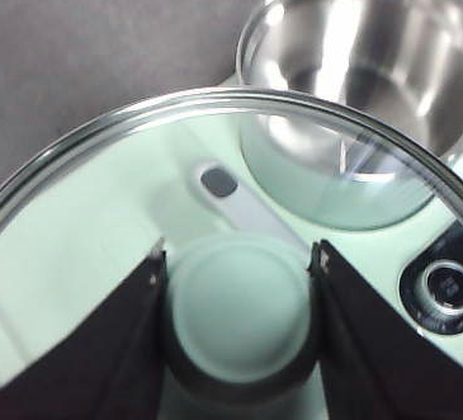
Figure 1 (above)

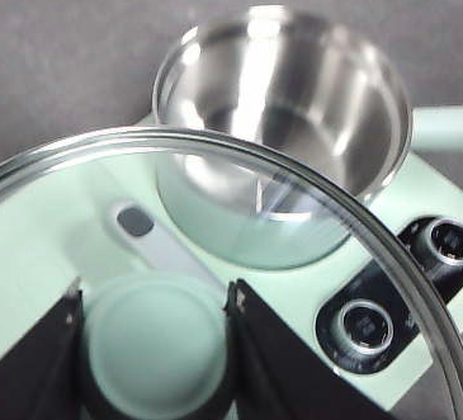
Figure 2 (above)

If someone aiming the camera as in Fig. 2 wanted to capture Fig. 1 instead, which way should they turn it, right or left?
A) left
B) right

A

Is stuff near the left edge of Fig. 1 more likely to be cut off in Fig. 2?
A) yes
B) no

A

